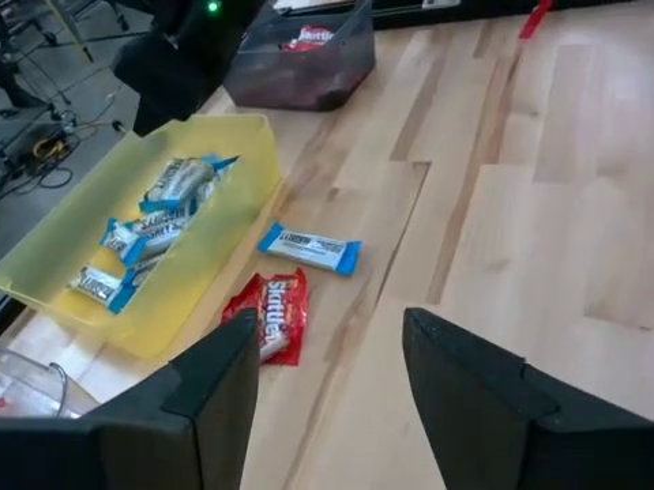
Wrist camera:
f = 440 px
Which has the lower depth value, the surface at 284,104 or the surface at 495,373?
The surface at 495,373
Out of the surface at 128,409 and the surface at 237,432, which is closer in?
The surface at 128,409
Could you check if the surface at 346,433 is closer to the camera than 0.5 m?
Yep
If I'm looking through this camera, how far away is the surface at 200,306 in meters?
0.378 m
is the surface at 290,204 further away than 0.2 m from cam
Yep
